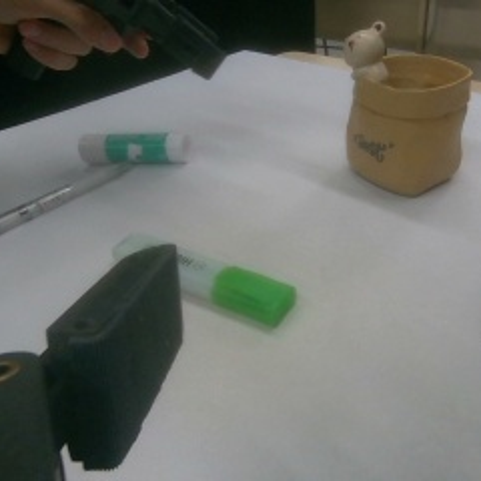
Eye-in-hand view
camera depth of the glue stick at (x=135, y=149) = 37.0 centimetres
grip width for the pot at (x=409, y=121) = 7.8 centimetres
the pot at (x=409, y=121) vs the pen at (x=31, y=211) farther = The pen
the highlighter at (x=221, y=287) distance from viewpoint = 23.2 centimetres
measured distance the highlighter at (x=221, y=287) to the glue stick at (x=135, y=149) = 19.8 centimetres
